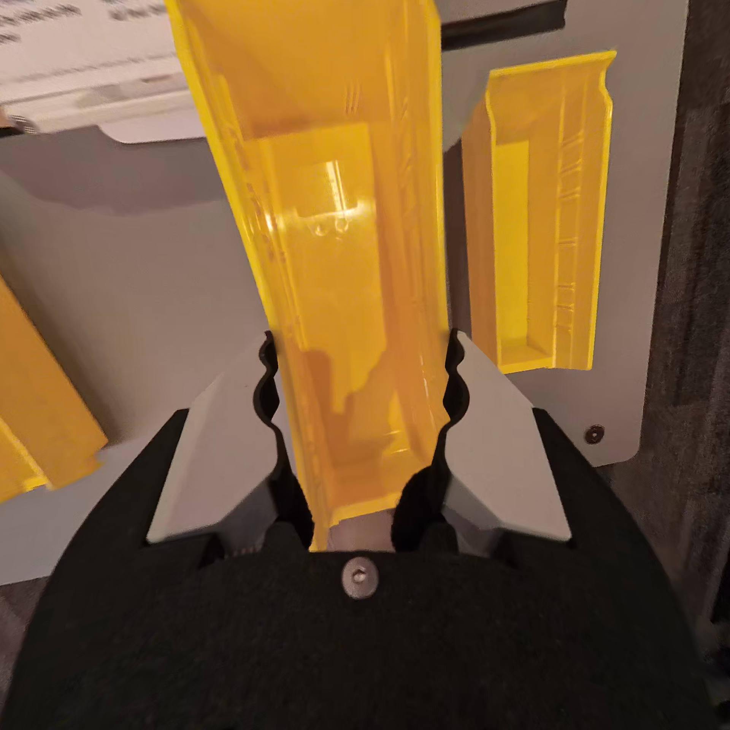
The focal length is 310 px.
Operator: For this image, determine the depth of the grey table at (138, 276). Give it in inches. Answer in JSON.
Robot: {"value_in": 14.7}
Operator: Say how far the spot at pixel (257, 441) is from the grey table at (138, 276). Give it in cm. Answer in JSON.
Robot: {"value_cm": 40.5}
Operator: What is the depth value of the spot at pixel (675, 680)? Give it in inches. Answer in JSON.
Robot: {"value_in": 1.7}
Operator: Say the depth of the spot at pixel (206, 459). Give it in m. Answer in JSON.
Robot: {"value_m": 0.074}
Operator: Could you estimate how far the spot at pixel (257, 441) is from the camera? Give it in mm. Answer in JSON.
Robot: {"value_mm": 79}
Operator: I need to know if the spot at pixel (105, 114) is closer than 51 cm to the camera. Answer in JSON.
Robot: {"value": true}
